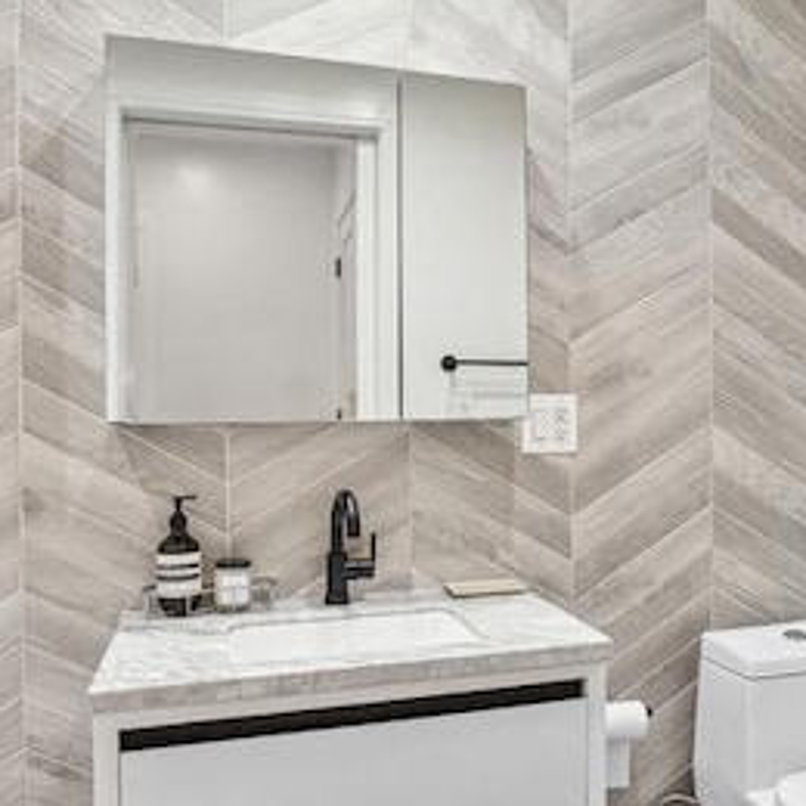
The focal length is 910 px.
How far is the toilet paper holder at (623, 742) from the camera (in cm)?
194.7
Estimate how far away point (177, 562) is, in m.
1.748
